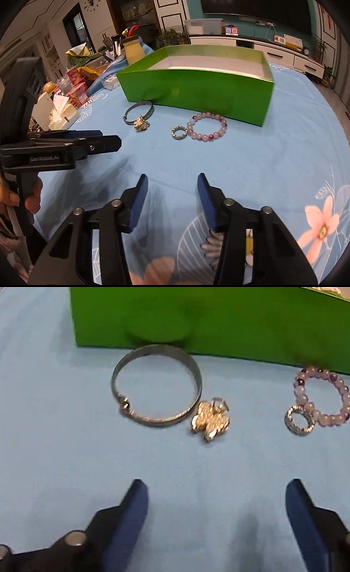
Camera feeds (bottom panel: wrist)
### Now find how far the spot at 236,303 is from the green box at pixel 230,313.
It comes to 0.9cm.

### how far between the spot at 315,311 and the spot at 45,372
I get 18.6cm.

### Depth ordering question: the spot at 155,344 in front of the spot at 236,303 relative to the camera? Write 1 for yes and 0 for no.
0

### Along the viewing direction, how far away is the green box at pixel 230,313?
It's 16.7cm away.

### Measure the straight-line distance from the spot at 272,319 to the gold flower brooch at pixel 211,422.
I get 8.1cm.

